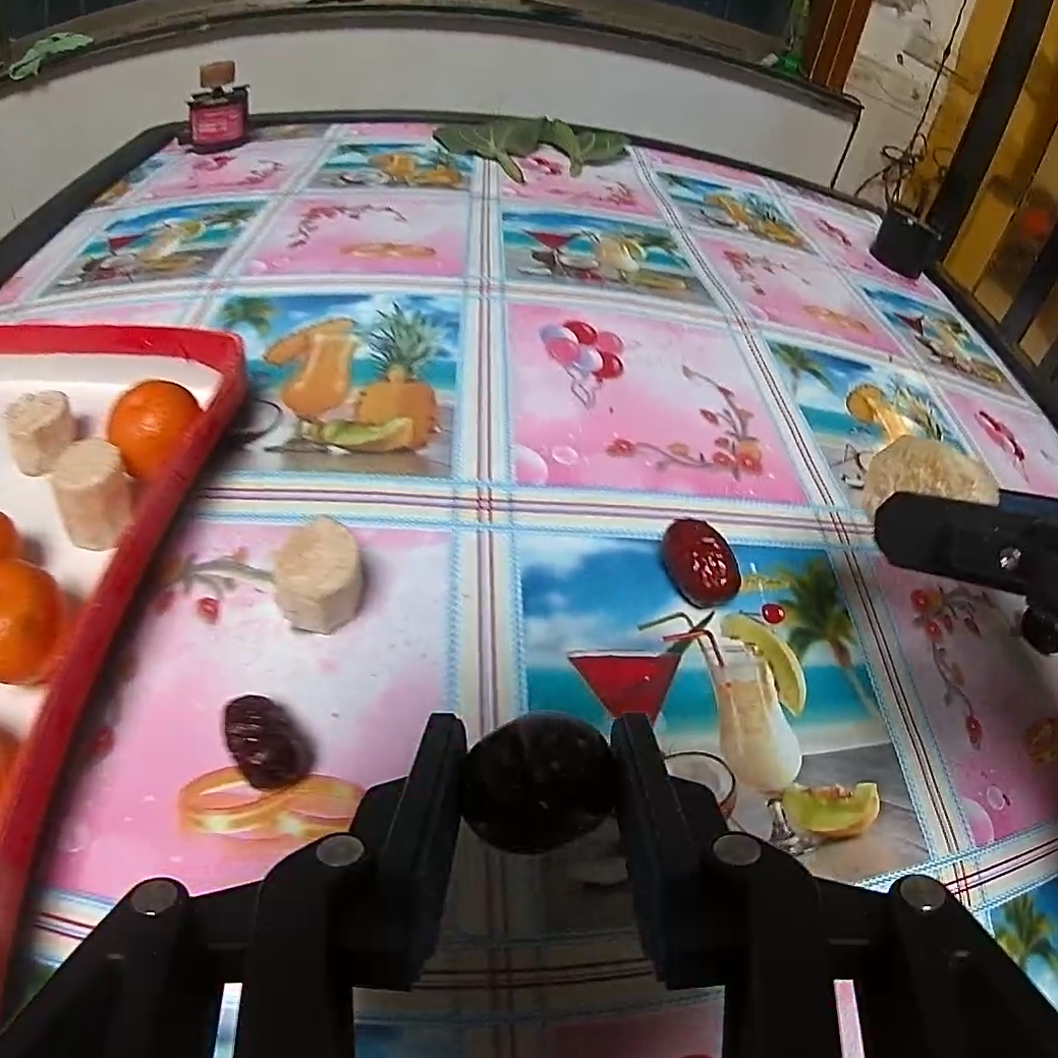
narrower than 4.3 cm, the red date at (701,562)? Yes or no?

yes

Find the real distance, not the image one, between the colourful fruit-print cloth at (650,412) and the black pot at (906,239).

approx. 43.5 cm

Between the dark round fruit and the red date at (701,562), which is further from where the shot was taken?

the red date

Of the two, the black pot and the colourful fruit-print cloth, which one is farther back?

the black pot

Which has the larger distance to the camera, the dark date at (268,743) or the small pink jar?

the small pink jar

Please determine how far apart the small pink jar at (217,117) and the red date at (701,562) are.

approx. 57.0 cm

